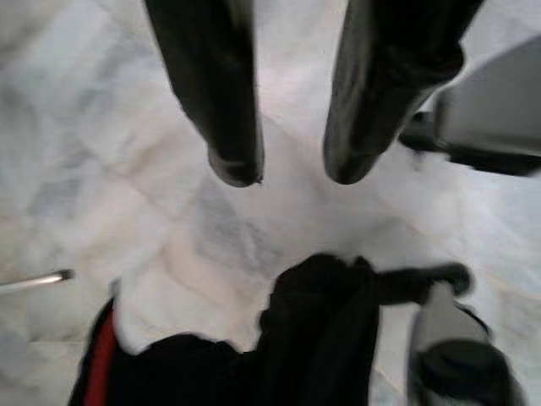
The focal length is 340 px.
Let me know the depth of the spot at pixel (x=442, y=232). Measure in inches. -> 24.1 in
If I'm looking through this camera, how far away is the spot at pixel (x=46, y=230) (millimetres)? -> 898 mm
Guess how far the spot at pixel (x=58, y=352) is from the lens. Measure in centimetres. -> 92.3 cm
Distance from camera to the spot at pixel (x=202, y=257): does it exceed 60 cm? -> yes
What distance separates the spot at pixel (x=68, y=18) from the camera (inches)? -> 32.8 in
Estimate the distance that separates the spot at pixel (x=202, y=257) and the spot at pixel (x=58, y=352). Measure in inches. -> 21.3 in
